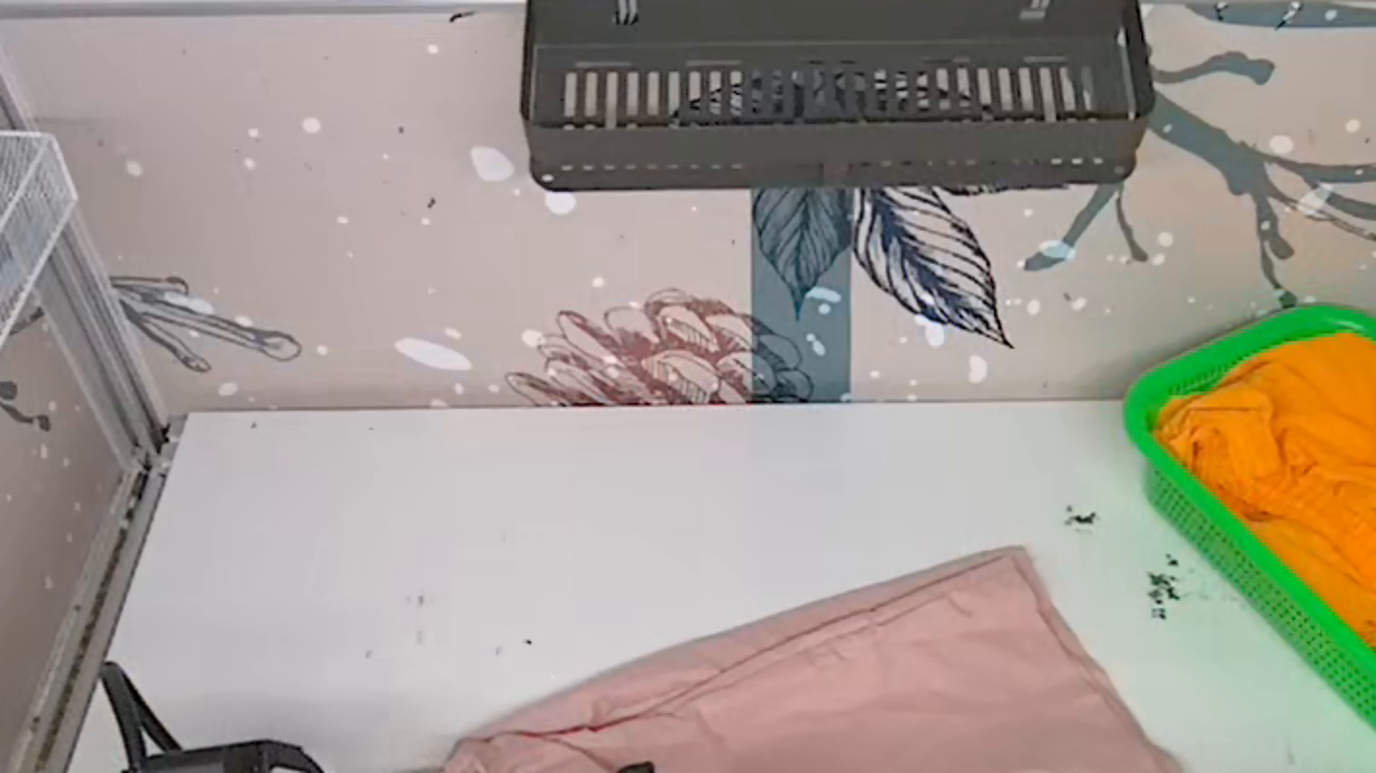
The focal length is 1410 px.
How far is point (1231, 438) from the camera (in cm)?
108.6
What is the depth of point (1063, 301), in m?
1.197
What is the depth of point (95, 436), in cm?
123.0
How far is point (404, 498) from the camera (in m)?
1.201
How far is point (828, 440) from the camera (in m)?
1.248
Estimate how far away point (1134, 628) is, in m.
1.081
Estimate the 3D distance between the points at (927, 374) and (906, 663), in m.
0.311
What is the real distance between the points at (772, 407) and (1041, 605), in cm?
32.4
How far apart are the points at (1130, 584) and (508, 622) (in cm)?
48.9
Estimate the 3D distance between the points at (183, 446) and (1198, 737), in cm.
87.1
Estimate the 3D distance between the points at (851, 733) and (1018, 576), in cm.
18.2
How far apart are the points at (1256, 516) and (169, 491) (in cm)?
89.5
